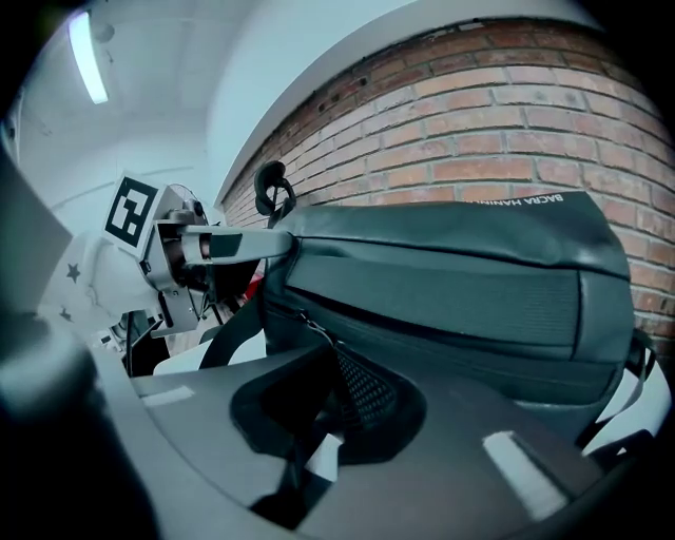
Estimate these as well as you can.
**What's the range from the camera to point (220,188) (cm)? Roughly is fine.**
127 cm

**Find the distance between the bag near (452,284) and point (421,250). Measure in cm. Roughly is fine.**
3 cm

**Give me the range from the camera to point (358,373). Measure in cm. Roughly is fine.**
8 cm

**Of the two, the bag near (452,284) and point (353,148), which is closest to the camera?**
the bag near (452,284)

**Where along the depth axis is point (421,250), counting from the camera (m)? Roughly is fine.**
0.10 m

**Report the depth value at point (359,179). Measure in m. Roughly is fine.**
0.46 m

